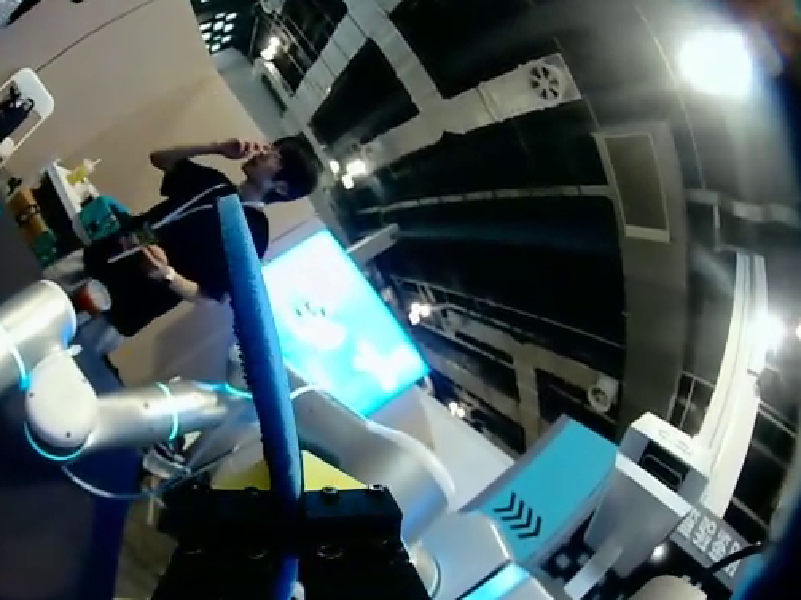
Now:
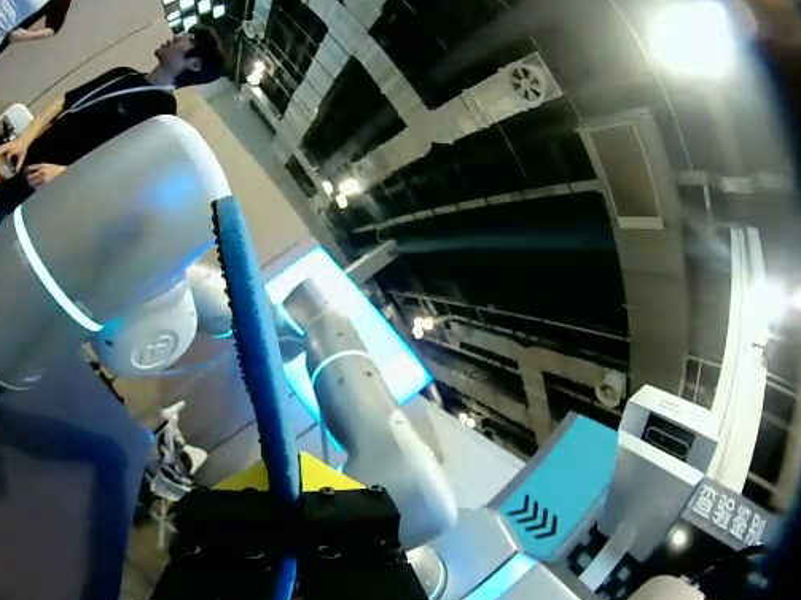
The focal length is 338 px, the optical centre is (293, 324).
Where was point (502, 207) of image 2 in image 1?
[508, 202]
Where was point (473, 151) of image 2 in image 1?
[485, 144]
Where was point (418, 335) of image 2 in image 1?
[414, 320]
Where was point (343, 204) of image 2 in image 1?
[348, 184]
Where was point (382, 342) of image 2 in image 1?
[382, 330]
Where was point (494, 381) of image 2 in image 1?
[487, 373]
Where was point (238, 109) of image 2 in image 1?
[249, 82]
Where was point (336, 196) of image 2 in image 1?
[343, 176]
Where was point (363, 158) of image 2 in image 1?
[373, 140]
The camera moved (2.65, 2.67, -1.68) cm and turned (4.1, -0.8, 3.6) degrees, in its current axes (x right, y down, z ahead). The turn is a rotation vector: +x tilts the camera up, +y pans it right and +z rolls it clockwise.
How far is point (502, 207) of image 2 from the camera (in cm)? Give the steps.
Match in image 1: (508, 202)
Lens distortion: too large to triangulate
Depth: about 381.0 cm
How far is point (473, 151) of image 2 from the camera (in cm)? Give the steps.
Match in image 1: (485, 144)
Lens distortion: too large to triangulate
Depth: about 362.8 cm
